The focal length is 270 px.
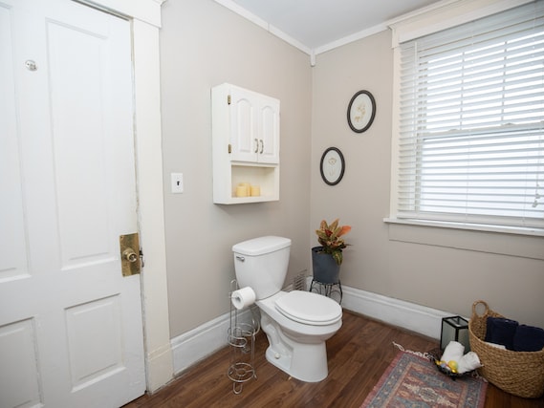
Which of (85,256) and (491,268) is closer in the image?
(85,256)

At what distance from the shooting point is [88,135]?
4.26 ft

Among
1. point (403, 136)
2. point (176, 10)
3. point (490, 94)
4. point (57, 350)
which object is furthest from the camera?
point (403, 136)

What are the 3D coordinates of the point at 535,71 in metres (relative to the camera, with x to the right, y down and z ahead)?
(1.65, -0.83, 1.79)

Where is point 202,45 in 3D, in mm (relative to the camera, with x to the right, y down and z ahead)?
(-464, -1047, 1773)

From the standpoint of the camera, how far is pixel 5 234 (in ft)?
3.57

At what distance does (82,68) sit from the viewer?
4.14ft

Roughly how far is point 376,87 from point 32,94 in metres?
2.36

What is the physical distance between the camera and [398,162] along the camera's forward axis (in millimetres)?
2319

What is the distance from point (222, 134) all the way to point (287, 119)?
0.90 meters

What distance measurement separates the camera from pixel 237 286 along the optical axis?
80.9 inches

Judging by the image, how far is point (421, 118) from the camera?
7.22 feet

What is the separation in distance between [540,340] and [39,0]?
3.13 metres

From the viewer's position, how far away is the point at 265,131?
79.7 inches

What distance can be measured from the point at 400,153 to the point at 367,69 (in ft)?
2.62

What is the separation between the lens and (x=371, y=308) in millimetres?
2515

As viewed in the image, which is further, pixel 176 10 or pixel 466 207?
pixel 466 207

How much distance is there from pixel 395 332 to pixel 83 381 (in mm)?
2195

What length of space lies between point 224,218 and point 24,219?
44.6 inches

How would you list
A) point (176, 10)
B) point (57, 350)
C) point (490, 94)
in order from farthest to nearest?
point (490, 94), point (176, 10), point (57, 350)

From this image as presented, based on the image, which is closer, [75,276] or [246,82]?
[75,276]

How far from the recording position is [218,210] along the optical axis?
196 cm

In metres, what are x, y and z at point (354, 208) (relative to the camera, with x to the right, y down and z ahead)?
(0.76, 0.04, 2.57)
